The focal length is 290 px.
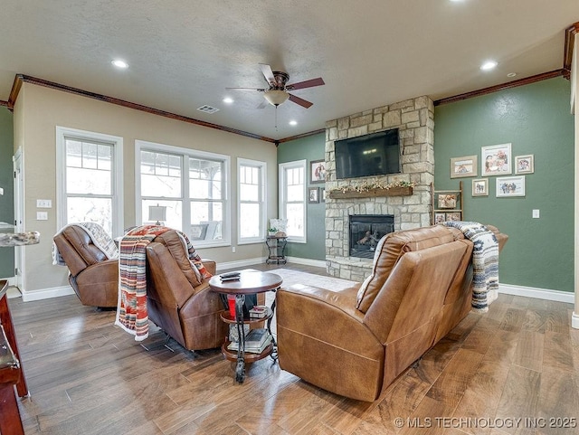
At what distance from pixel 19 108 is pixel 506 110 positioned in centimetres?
707

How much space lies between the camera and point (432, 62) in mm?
3629

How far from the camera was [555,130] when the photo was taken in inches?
153

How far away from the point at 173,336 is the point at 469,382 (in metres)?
2.29

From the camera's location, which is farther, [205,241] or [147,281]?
[205,241]

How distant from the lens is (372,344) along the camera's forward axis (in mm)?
1622

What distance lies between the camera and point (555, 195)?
153 inches

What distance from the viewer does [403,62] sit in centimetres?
363

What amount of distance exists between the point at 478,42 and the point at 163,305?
13.5 feet

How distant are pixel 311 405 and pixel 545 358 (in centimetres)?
198

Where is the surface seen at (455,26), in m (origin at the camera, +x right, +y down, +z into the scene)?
(1.65, -1.90, 2.93)

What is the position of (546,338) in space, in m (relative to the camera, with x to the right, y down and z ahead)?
(2.37, 1.11, 2.70)

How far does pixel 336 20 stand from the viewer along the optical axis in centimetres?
284

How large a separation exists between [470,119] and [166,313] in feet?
16.3

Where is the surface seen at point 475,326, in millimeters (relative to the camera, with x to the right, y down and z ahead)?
(1928, 1126, 3045)

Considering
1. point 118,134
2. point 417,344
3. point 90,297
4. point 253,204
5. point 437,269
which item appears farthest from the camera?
point 253,204

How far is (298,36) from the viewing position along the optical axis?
3.08 m

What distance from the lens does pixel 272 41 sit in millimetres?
3152

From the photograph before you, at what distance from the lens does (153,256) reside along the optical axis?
2.16m

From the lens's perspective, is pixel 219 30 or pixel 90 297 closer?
pixel 219 30

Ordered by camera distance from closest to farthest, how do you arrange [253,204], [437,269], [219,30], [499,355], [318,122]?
[437,269], [499,355], [219,30], [318,122], [253,204]

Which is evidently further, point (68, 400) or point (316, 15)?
point (316, 15)

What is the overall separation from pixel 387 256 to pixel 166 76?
386 cm
